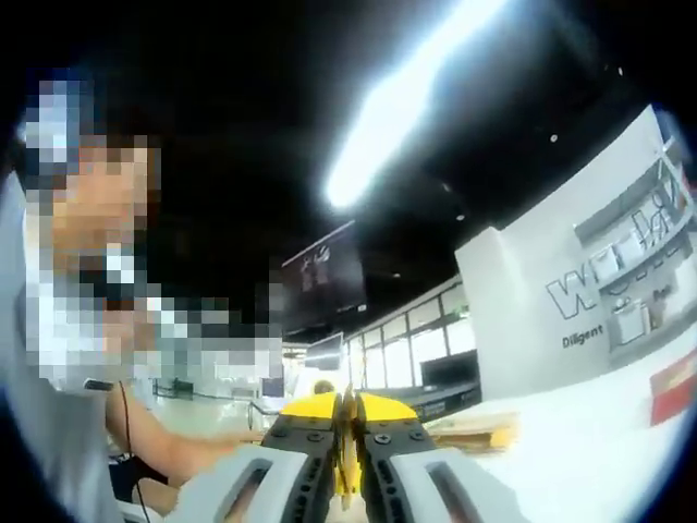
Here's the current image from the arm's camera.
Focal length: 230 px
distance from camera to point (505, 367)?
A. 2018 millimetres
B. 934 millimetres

A

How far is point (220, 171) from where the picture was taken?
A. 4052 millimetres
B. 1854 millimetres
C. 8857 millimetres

B

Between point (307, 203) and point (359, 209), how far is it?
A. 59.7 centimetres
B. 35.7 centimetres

A

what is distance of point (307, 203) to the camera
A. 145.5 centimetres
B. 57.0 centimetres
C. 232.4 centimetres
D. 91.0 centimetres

C

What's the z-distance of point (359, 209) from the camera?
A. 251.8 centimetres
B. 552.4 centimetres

A

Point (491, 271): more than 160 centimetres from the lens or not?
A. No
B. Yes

B

